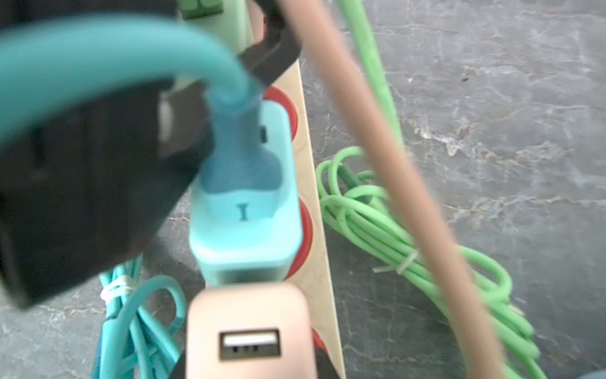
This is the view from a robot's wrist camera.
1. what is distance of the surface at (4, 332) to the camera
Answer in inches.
5.1
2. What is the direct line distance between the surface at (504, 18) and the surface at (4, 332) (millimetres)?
299
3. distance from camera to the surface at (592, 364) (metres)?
0.143
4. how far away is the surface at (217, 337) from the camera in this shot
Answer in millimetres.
67
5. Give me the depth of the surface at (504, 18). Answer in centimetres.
20.1
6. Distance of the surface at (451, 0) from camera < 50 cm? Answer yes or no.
Yes
